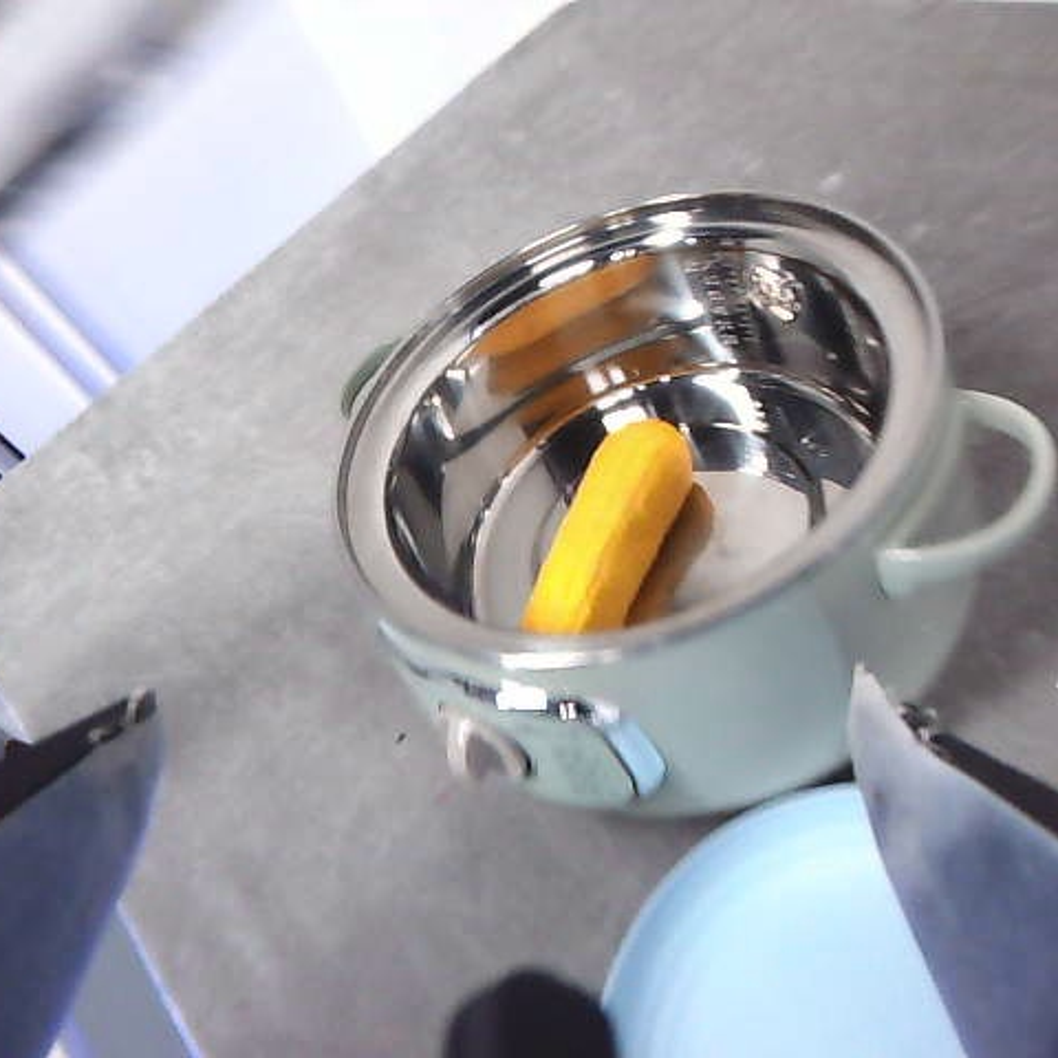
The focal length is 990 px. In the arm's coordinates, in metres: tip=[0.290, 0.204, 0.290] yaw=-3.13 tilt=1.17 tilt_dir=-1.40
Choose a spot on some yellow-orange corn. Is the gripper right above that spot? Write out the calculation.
Yellow-orange corn: pixel (613, 530)
Spot straight below the gripper: below the picture
Offset right in the picture ≈ -0.021 m
Offset up in the picture ≈ 0.211 m
Picture right, in the arm's axes = (cos(yaw), sin(yaw)) = (cos(-3.13), sin(-3.13)) = (-1.000, -0.012)
Picture up, in the arm's axes = (-sin(yaw), cos(yaw)) = (0.012, -1.000)
Move = offset right × picture right + offset up × picture up = -0.021 × (-1.000, -0.012) + 0.211 × (0.012, -1.000) = (0.024, -0.211) m
Target = tip + move = (0.290, 0.204) + (0.024, -0.211) = (0.314, -0.007) m
Length of the move = √(0.024² + (-0.211)²) = 0.212 m
Lined up (within 0.02 m)? 0.212 ≥ 0.02, so no
